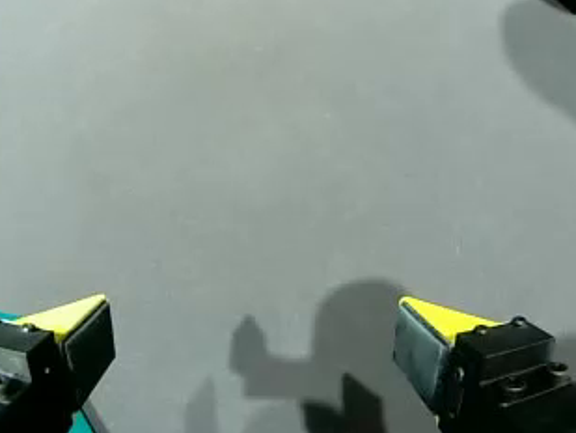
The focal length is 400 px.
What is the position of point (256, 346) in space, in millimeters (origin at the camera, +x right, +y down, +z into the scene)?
(-21, 89, 258)

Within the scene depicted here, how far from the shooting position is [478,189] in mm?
276

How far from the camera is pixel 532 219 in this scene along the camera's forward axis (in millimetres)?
263

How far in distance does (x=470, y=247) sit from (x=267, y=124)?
18.4 cm

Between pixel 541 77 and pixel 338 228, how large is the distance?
0.804ft

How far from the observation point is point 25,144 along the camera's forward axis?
0.333m

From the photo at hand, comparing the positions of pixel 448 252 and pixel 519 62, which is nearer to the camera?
pixel 448 252

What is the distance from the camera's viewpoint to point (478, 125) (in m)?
0.291

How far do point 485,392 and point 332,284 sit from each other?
196 mm

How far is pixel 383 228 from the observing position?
0.903 feet

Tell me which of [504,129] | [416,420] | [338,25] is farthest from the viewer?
[338,25]

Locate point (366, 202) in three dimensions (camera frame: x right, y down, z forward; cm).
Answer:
(5.7, -0.9, 28.2)

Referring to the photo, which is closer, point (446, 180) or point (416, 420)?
point (416, 420)

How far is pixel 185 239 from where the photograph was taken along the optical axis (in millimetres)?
287

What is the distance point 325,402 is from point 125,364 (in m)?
0.143

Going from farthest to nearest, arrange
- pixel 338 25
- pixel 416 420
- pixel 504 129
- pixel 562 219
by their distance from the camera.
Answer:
pixel 338 25 > pixel 504 129 > pixel 562 219 > pixel 416 420

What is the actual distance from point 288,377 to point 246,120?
20.1 centimetres

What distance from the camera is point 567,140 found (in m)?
0.277

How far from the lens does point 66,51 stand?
36.9 centimetres

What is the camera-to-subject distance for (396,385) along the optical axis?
240mm

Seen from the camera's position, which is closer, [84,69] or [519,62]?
[519,62]

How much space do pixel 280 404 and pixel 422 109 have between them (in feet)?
0.811

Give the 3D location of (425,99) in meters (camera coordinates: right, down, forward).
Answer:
(0.116, -0.094, 0.304)
